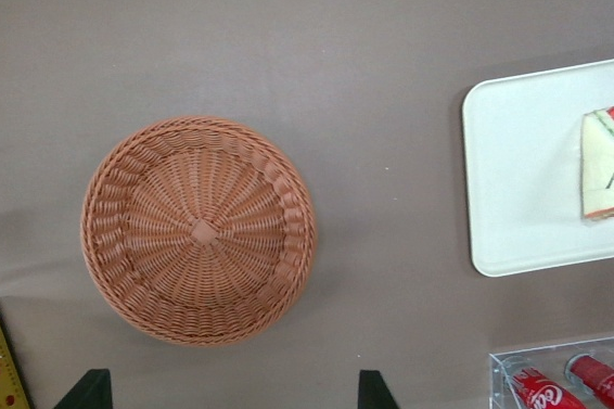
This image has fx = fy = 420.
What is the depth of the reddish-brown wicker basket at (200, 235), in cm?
52.2
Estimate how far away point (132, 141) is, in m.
0.499
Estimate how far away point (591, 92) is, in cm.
54.9
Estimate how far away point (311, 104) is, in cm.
54.8
